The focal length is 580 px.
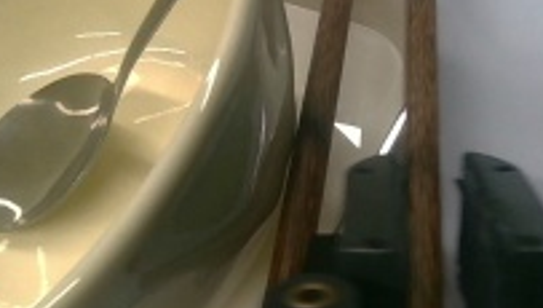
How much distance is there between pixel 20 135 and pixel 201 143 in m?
0.092

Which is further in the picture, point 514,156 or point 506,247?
point 514,156

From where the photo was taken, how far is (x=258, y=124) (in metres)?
0.089

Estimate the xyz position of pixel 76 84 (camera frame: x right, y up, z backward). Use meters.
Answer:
(-0.045, 0.016, -0.147)

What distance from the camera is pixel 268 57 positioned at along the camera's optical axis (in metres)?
0.088

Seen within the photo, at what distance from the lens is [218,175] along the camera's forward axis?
3.19 inches

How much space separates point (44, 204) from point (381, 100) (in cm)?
8.0

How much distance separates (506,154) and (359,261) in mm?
70

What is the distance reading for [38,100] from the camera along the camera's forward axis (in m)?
0.151

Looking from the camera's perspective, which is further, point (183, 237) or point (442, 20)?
point (442, 20)

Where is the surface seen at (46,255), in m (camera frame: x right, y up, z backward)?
(-0.049, -0.023, -0.141)

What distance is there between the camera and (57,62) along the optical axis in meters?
0.158

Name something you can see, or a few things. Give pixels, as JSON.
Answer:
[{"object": "chopsticks", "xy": [418, 46]}]

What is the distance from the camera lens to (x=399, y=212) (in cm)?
8.1

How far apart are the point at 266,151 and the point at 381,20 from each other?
0.206 ft

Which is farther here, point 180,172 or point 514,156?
point 514,156

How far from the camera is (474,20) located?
0.145m

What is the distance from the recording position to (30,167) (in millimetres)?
143
